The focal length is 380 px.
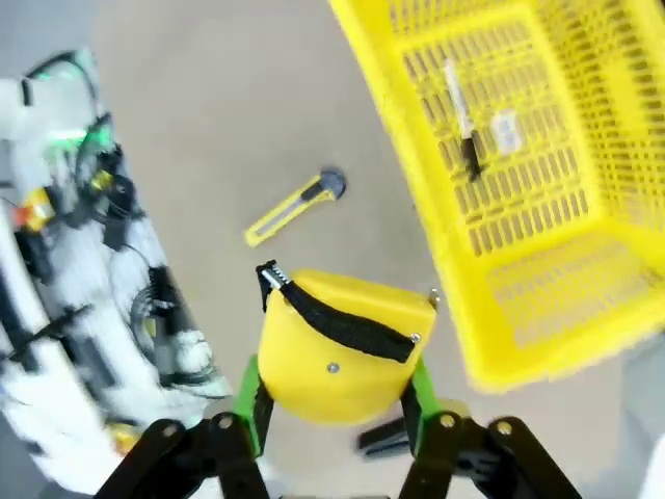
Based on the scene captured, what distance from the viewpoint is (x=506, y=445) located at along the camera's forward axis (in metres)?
0.086

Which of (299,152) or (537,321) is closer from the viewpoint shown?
(537,321)

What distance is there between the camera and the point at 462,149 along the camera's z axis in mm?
394

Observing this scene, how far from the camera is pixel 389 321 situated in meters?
0.118

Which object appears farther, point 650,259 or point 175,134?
point 175,134

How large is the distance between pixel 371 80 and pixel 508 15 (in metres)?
0.274

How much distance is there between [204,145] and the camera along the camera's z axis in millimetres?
459

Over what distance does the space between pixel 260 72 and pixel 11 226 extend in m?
0.784

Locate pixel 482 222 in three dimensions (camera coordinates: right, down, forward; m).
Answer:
(0.177, -0.042, 0.420)

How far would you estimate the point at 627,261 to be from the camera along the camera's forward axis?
0.963 ft

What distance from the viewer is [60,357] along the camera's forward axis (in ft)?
2.424

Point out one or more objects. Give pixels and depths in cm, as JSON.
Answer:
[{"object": "tape measure", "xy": [343, 349], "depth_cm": 11.9}, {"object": "small white label", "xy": [506, 132], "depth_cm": 38.6}, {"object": "marker", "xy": [461, 114], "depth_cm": 38.0}]

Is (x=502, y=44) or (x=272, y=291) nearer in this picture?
(x=272, y=291)

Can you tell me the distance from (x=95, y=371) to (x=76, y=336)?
100mm

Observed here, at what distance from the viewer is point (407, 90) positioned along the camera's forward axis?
0.397 metres

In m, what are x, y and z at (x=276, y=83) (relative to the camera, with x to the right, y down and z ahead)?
(-0.068, -0.214, 0.424)

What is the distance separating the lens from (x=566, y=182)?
387mm

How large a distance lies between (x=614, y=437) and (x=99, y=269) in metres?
1.067
